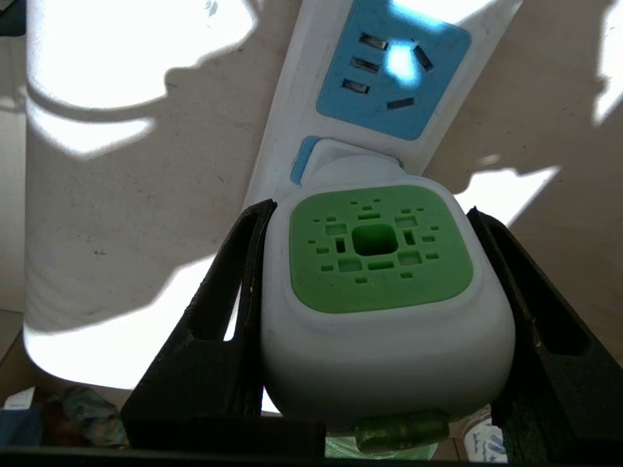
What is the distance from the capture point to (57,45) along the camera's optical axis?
0.481 feet

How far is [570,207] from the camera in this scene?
0.198 m

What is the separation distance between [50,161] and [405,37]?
0.147m

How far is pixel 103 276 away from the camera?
21.4 cm

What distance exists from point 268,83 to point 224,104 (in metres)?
0.019

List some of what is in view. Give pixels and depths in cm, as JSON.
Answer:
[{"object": "power strip", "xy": [309, 104], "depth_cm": 15.1}]

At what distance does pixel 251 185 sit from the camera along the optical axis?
0.587 feet

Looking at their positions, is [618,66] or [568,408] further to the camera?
[618,66]

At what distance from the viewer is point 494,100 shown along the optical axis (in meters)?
0.162

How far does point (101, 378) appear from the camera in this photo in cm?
26.7

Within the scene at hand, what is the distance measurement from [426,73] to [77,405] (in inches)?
71.30

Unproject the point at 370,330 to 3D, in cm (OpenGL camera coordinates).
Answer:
(1.0, -1.7, -7.1)

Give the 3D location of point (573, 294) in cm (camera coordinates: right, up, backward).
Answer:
(15.5, -3.6, -23.8)

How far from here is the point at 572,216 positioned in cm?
20.1

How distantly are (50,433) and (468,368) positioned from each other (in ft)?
5.858

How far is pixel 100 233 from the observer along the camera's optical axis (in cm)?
19.7

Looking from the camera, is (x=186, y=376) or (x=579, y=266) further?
(x=579, y=266)

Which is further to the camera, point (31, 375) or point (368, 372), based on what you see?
point (31, 375)
